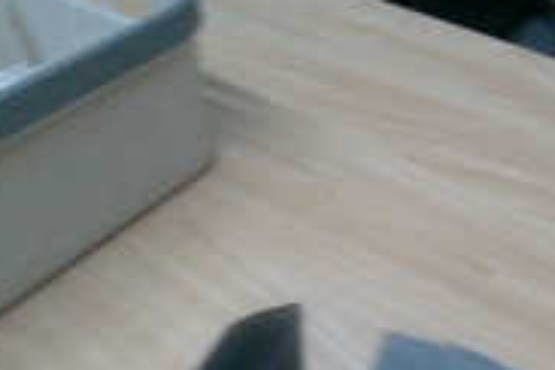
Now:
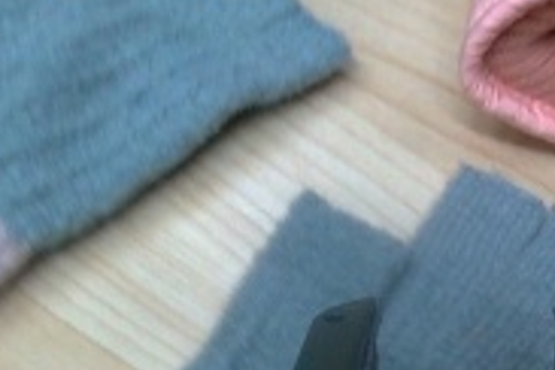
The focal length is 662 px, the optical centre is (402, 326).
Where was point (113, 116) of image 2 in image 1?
out of view
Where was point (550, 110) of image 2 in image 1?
out of view
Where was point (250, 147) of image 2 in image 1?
out of view
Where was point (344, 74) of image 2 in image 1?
out of view
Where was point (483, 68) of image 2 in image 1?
out of view
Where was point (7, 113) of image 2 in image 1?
out of view
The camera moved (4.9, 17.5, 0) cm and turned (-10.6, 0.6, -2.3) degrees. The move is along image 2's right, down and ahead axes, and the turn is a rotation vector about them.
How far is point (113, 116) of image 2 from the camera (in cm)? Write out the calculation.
Same point in image 1: out of view, so can't triangulate
Depth by eye ≈ 16.4 cm
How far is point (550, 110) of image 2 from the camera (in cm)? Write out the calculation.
Same point in image 1: out of view, so can't triangulate
Depth by eye ≈ 16.9 cm
